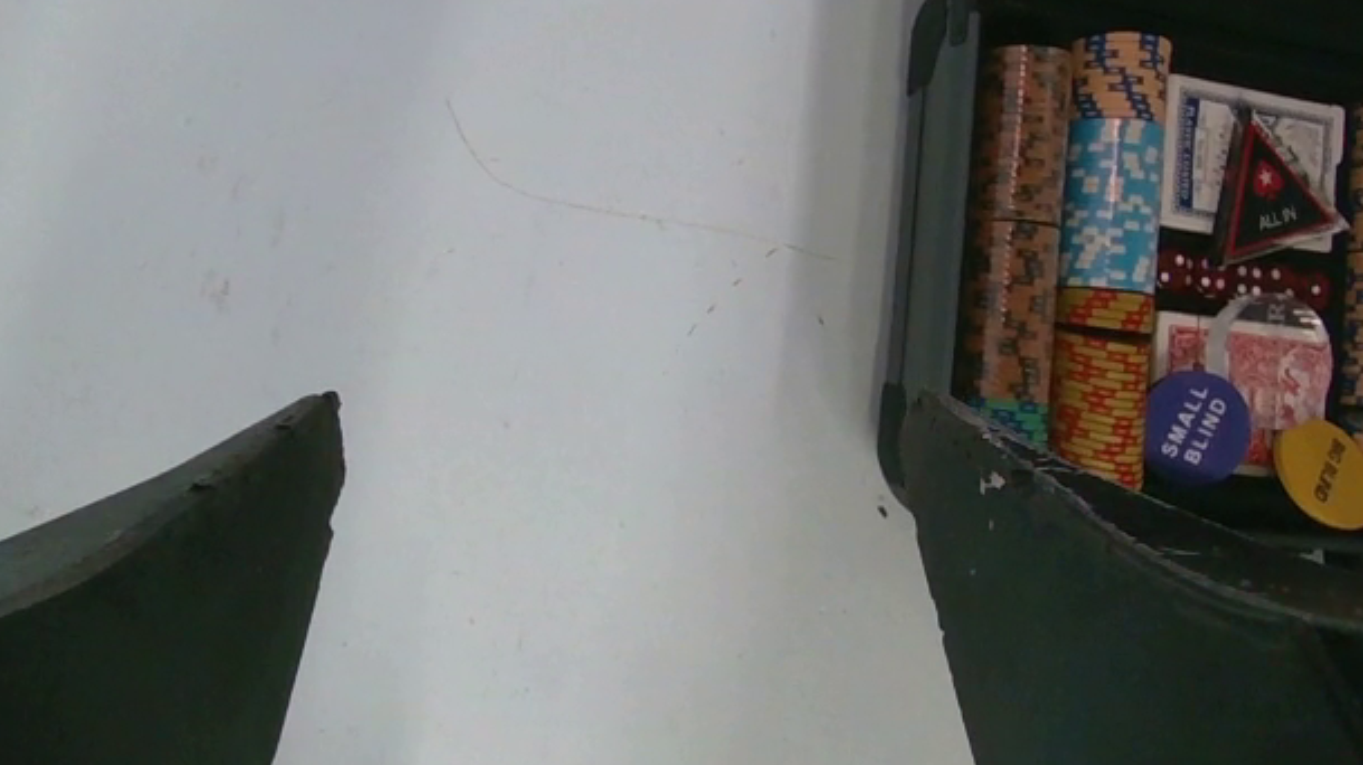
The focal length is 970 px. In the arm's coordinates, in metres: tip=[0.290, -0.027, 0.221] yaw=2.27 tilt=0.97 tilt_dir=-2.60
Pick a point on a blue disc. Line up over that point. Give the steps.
Blue disc: at (1198, 435)
Spot straight below the gripper: (493, 387)
Error right in the picture ~ 0.280 m
Error up in the picture ~ -0.021 m
Picture right, in the arm's axes = (cos(yaw), sin(yaw)) = (cos(2.27), sin(2.27)) = (-0.644, 0.765)
Picture up, in the arm's axes = (-sin(yaw), cos(yaw)) = (-0.765, -0.644)
Move = error right * picture right + error up * picture up = 0.280 * (-0.644, 0.765) + (-0.021) * (-0.765, -0.644) = (-0.164, 0.228) m
New position = tip + move = (0.290, -0.027) + (-0.164, 0.228) = (0.126, 0.201) m
Length of the move = sqrt((-0.164)**2 + 0.228**2) = 0.281 m
Lined up to begin with (within 0.02 m)? 0.281 >= 0.02, so no
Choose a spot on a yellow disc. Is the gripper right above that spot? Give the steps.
Yellow disc: at (1323, 468)
Spot straight below the gripper: (493, 387)
Error right in the picture ~ 0.341 m
Error up in the picture ~ -0.036 m
Picture right, in the arm's axes = (cos(yaw), sin(yaw)) = (cos(2.27), sin(2.27)) = (-0.644, 0.765)
Picture up, in the arm's axes = (-sin(yaw), cos(yaw)) = (-0.765, -0.644)
Move = error right * picture right + error up * picture up = 0.341 * (-0.644, 0.765) + (-0.036) * (-0.765, -0.644) = (-0.192, 0.284) m
New position = tip + move = (0.290, -0.027) + (-0.192, 0.284) = (0.098, 0.257) m
Length of the move = sqrt((-0.192)**2 + 0.284**2) = 0.343 m
Lined up (within 0.02 m)? 0.343 >= 0.02, so no
